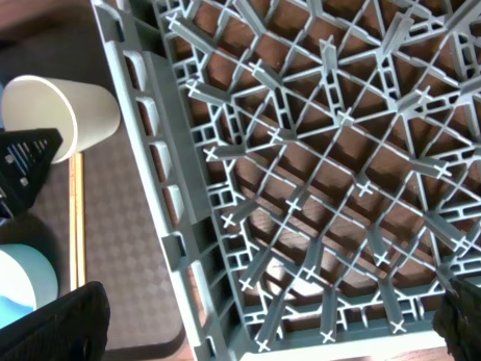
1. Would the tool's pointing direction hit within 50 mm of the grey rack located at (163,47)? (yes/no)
No.
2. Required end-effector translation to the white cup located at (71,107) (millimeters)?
Left by 170 mm / up by 13 mm / forward by 215 mm.
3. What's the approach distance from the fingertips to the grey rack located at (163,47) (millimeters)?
Approximately 292 mm.
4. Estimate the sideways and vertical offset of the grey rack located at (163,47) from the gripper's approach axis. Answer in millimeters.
Left by 107 mm / up by 57 mm.
